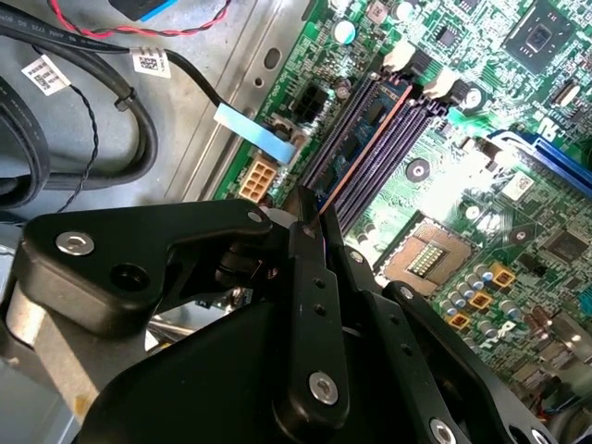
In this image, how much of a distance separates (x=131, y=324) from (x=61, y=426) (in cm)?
14.7

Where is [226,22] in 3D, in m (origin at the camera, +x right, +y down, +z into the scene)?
(-0.030, -0.086, 0.156)

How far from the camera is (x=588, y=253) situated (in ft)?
0.687

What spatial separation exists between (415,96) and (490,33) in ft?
0.133

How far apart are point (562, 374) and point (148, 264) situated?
0.892ft

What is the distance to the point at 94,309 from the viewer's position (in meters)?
0.062

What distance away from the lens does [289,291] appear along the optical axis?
0.284ft

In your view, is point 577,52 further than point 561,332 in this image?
No

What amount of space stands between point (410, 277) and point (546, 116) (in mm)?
104

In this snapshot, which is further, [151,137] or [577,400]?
[577,400]

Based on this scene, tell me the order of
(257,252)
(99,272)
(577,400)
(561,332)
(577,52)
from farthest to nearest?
(561,332), (577,400), (577,52), (257,252), (99,272)

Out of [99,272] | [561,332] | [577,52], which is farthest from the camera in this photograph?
[561,332]

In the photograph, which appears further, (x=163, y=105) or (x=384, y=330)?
(x=163, y=105)

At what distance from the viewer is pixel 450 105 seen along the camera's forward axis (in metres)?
0.149

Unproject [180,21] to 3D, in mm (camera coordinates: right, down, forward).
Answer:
(-47, -83, 150)

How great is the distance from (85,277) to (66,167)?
0.146 metres

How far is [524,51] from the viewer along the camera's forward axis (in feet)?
0.511

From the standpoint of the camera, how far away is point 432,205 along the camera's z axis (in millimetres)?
189

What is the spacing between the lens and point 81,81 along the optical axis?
0.159 meters

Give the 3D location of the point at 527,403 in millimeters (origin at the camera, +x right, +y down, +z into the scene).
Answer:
(156, 122, 243)

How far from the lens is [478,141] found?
17.4 centimetres

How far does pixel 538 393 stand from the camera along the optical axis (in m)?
0.238

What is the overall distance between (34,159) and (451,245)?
0.663ft
